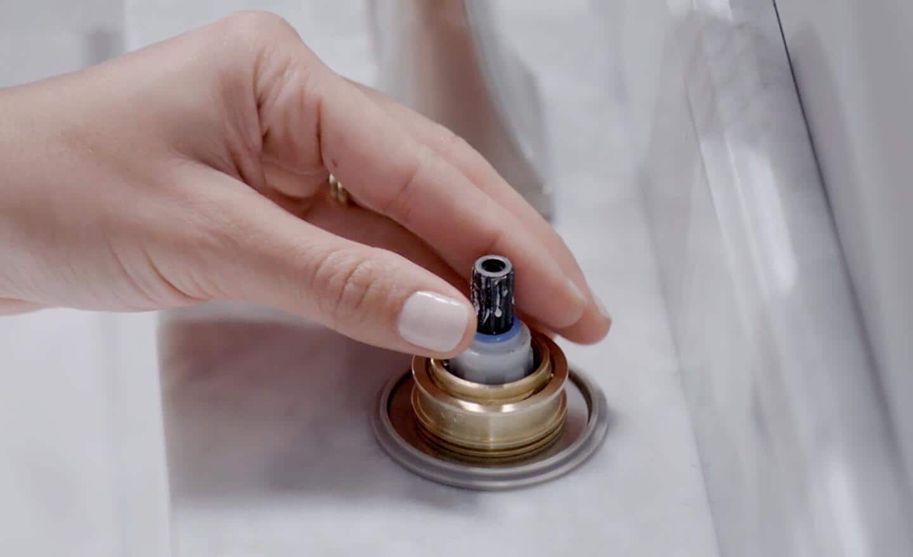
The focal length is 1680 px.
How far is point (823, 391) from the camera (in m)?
0.315
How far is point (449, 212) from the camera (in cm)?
40.4
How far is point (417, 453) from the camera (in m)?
0.378
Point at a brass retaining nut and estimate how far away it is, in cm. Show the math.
Position in the image: (492, 407)
Opposite edges: (415, 415), (565, 400)
Span in pixels = √((565 − 415)² + (415 − 400)²) = 151 px
Real span ≈ 3.4 cm
Depth = focal length × real span / span in pixels = 1680 × 3.4 / 151 = 37.8 cm
